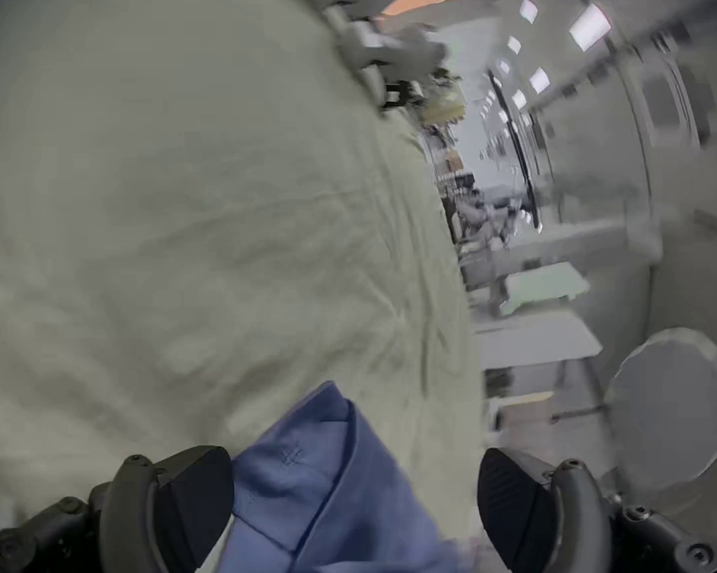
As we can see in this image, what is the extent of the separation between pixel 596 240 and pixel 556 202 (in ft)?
6.043

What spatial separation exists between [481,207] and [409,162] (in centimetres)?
393.7

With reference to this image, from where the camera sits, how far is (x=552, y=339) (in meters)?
2.854

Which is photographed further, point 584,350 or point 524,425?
point 584,350

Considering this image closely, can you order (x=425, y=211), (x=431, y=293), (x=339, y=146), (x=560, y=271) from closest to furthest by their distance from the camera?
(x=339, y=146)
(x=431, y=293)
(x=425, y=211)
(x=560, y=271)

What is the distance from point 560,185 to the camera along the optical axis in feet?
19.575

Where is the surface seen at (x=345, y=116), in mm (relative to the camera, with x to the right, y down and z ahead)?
(-16, -217, 319)

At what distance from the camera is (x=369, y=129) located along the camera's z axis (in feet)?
1.278

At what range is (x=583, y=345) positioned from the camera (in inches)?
98.00

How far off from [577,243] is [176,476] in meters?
6.918

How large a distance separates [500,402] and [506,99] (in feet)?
24.775

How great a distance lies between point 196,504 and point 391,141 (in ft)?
1.882

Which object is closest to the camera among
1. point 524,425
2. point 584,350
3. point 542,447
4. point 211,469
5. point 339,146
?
point 211,469

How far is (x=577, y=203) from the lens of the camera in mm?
5661

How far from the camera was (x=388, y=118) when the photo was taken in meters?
0.538

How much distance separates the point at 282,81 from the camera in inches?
7.99

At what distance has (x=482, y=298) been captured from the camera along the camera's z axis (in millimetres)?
4553

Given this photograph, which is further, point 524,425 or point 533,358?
point 533,358

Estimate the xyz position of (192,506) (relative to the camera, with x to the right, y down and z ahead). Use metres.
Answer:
(-0.052, 0.066, 0.058)

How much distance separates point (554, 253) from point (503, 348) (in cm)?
357.8

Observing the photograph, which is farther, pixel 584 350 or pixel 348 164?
pixel 584 350

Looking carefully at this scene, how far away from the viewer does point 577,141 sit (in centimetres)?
529.1

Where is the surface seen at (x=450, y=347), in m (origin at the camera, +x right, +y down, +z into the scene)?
(0.196, 0.126, 0.572)
